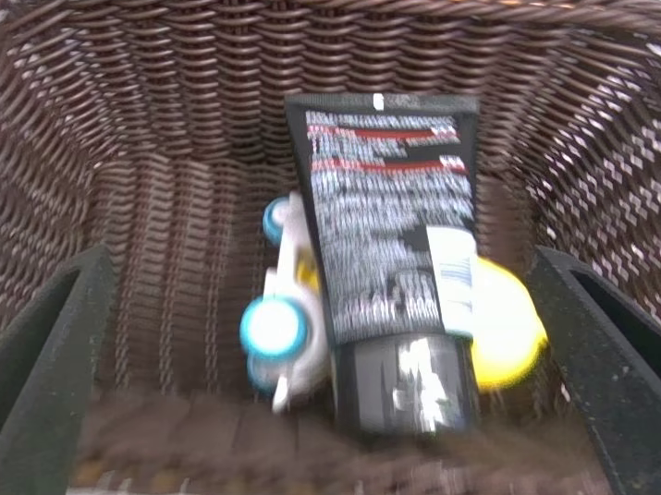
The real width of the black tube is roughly 5.5 cm.
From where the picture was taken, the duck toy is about 22.1 cm away.
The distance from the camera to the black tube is 20.5 cm.
